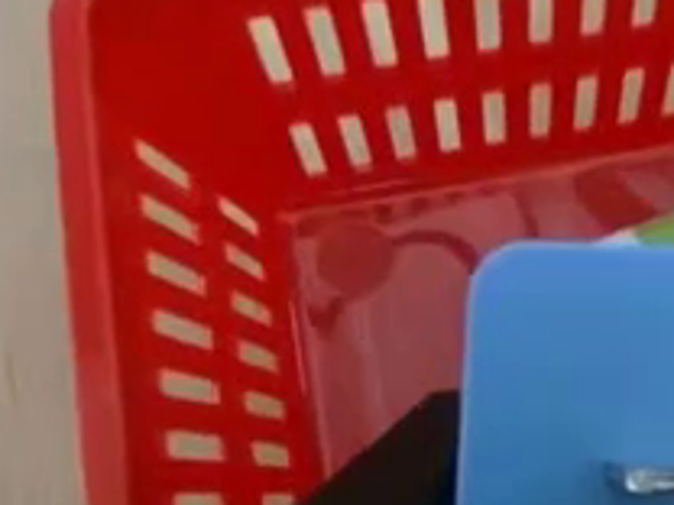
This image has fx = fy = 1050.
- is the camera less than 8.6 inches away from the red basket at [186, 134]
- Yes
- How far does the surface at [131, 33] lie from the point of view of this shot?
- Approximately 5.0 inches.
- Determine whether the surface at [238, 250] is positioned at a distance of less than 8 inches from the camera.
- Yes
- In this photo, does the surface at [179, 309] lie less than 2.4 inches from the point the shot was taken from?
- No
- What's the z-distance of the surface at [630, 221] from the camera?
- That's 6.4 inches.
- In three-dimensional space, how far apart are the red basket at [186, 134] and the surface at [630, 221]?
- I get 2.8 inches.
